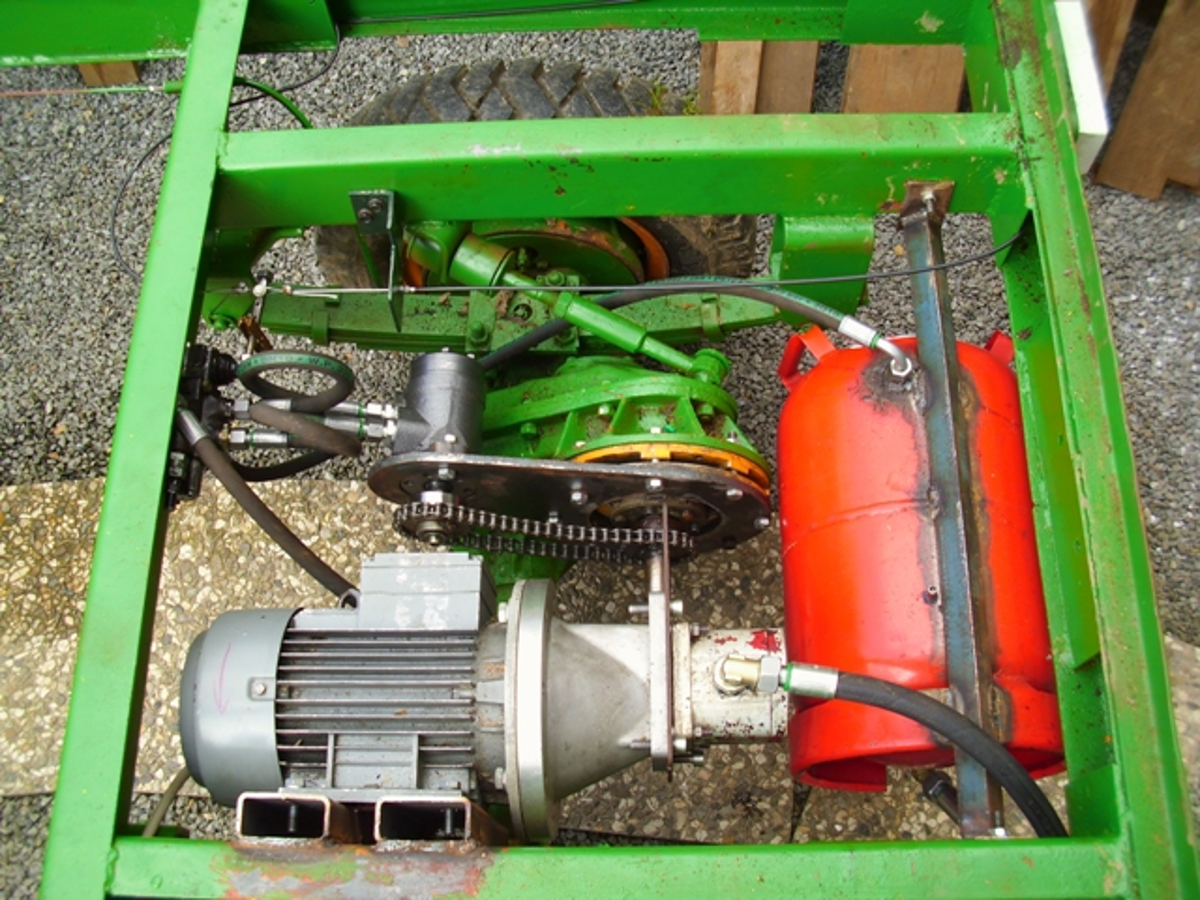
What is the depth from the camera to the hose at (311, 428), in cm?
124.6
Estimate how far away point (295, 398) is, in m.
1.262
